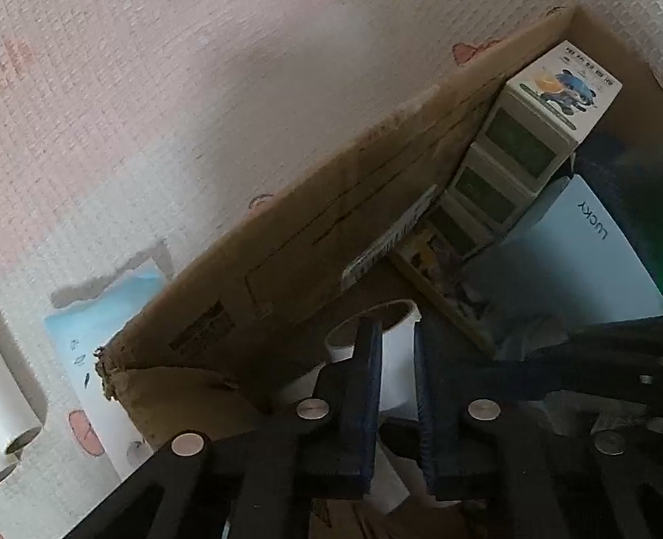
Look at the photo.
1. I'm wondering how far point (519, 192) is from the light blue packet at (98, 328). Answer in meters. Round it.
0.26 meters.
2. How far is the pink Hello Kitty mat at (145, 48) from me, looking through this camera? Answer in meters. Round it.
0.27 meters.
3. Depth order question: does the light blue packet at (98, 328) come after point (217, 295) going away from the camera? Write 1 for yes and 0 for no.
1
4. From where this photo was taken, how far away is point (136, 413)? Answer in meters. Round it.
0.09 meters.
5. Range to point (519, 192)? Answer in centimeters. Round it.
20 centimeters.
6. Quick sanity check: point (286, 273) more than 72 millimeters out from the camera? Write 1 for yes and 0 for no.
1
